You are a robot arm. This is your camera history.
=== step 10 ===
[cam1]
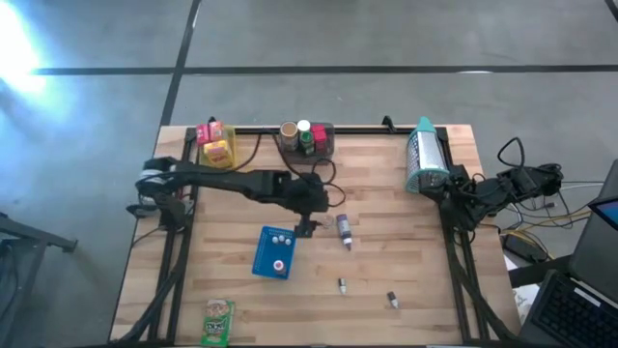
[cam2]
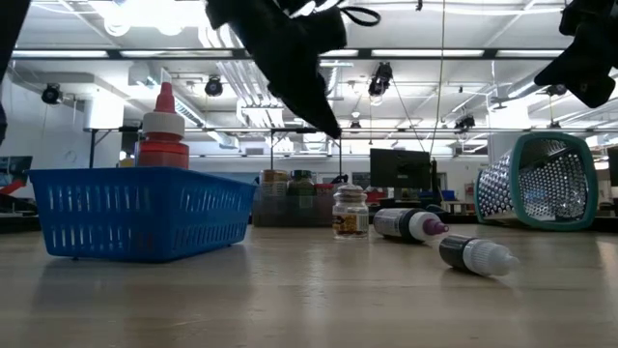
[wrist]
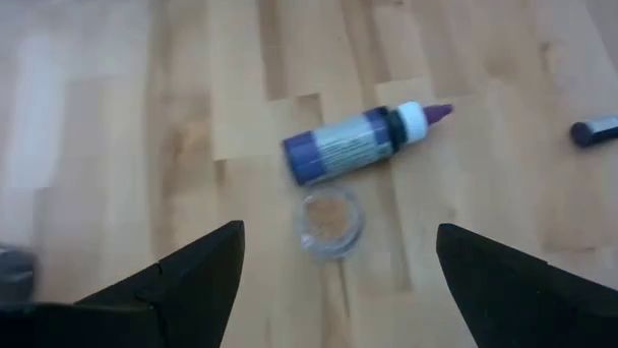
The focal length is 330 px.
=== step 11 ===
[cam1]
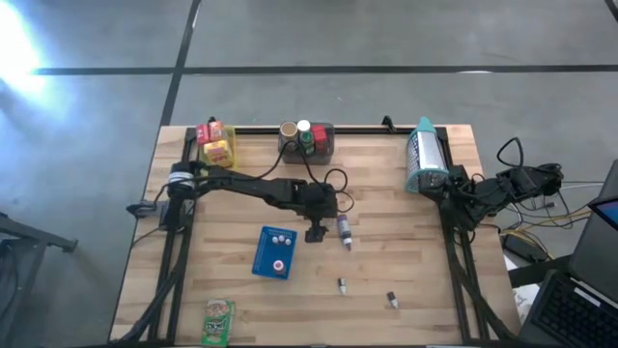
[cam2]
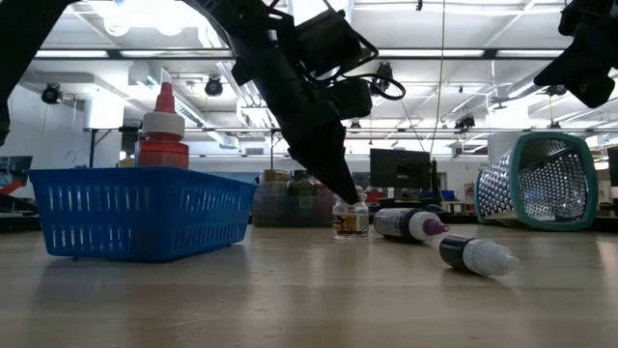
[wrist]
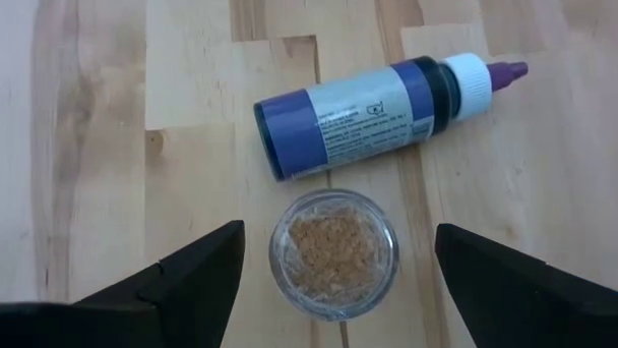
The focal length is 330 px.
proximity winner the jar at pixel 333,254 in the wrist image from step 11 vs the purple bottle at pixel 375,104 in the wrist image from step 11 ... the jar
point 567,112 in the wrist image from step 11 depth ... 6.3 inches
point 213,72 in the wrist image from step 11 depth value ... 6.6 inches
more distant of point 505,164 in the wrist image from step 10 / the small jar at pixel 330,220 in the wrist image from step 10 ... point 505,164 in the wrist image from step 10
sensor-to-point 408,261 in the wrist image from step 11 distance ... 5.8 inches
